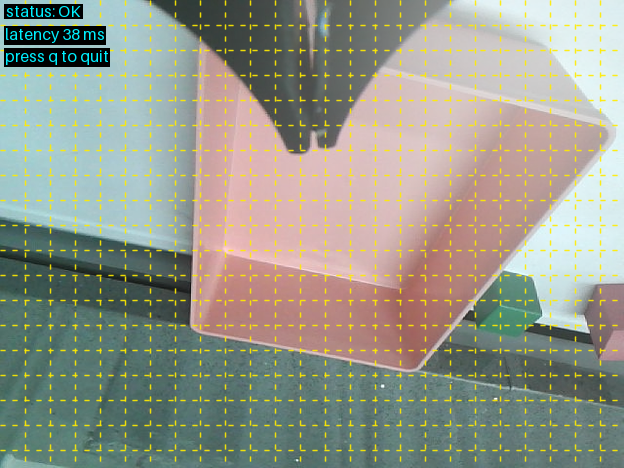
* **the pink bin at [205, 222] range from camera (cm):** 39.0
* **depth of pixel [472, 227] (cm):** 41.3
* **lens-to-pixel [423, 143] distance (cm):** 39.4
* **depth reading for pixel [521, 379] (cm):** 53.2
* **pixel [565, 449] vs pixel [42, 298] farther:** pixel [565, 449]
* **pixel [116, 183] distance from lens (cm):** 46.6
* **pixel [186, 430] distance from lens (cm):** 71.3
